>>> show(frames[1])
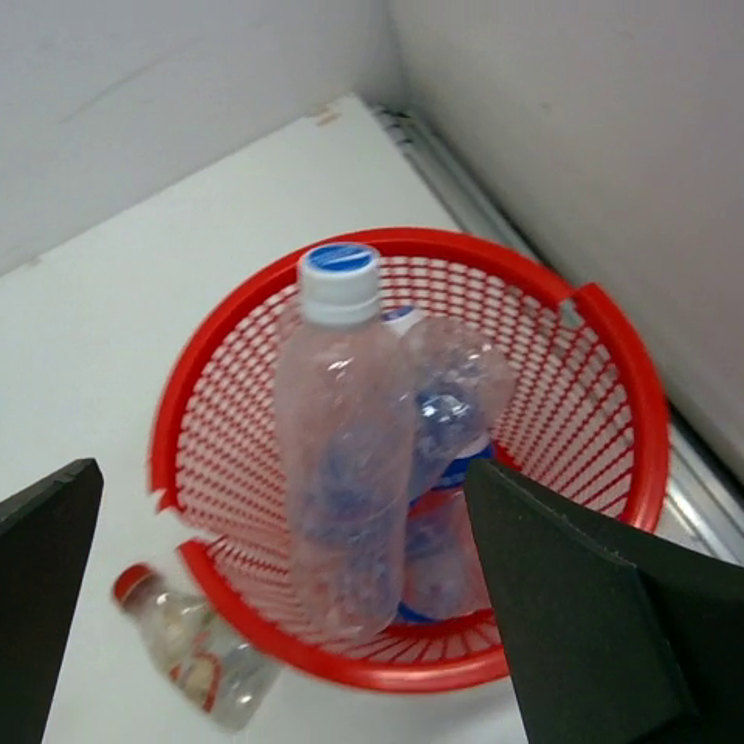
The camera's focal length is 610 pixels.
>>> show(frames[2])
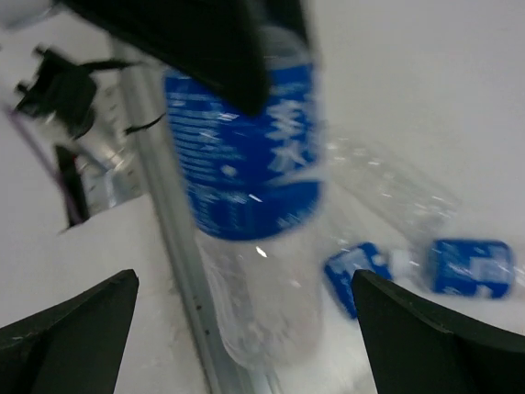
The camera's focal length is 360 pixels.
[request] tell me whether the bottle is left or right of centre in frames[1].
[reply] Left.
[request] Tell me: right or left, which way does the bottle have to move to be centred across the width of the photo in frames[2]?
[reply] Left.
